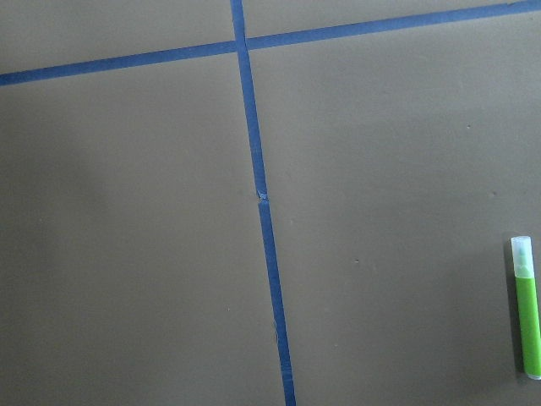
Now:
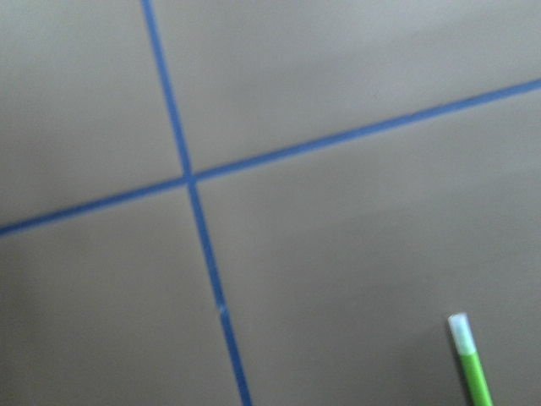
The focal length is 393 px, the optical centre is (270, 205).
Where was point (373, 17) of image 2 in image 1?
out of view
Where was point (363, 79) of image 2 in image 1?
out of view
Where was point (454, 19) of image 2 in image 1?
out of view
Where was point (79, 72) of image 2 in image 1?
out of view
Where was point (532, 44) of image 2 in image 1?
out of view
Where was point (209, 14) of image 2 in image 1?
out of view
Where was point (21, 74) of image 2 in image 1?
out of view
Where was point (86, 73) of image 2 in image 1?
out of view
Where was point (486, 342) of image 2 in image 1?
out of view
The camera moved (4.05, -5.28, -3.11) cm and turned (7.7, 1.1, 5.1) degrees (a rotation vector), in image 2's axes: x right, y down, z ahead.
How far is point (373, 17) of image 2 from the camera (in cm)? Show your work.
Match in image 1: out of view, so can't triangulate
Estimated depth ≈ 38.6 cm
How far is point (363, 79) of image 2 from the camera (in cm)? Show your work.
Match in image 1: out of view, so can't triangulate
Estimated depth ≈ 38.6 cm
